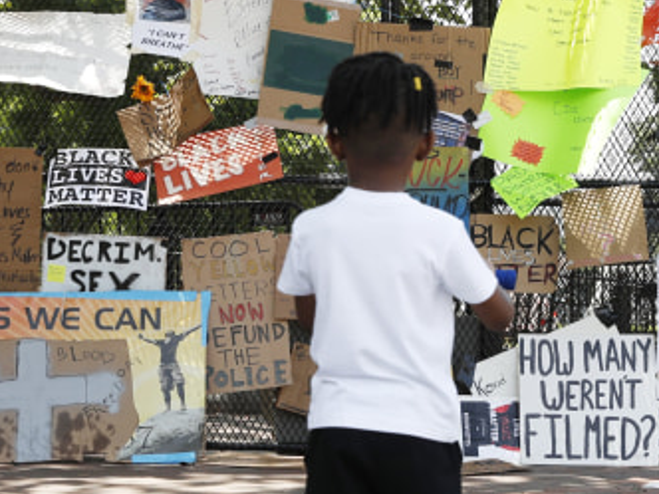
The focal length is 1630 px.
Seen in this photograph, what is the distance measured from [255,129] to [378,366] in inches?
204

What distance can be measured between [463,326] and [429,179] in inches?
34.3

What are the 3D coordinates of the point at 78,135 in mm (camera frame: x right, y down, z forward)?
(-1339, -591, 8812)

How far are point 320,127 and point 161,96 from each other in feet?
2.88

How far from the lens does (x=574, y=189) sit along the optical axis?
8.59 meters

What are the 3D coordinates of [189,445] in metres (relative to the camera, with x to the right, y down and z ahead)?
(-0.73, 1.03, 8.50)

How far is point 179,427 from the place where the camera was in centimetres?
850

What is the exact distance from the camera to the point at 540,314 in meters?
8.77

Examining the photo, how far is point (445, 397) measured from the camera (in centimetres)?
364

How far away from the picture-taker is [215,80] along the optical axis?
340 inches

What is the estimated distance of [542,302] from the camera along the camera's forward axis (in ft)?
28.8

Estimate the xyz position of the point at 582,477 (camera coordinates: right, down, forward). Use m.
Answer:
(1.29, 1.17, 8.25)

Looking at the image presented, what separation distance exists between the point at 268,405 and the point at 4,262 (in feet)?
5.24

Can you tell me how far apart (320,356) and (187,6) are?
524 cm

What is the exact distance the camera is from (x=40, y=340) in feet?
27.7

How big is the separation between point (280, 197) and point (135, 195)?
89 cm

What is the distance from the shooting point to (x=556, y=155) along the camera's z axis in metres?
8.54

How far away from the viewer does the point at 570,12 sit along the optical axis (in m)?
8.57
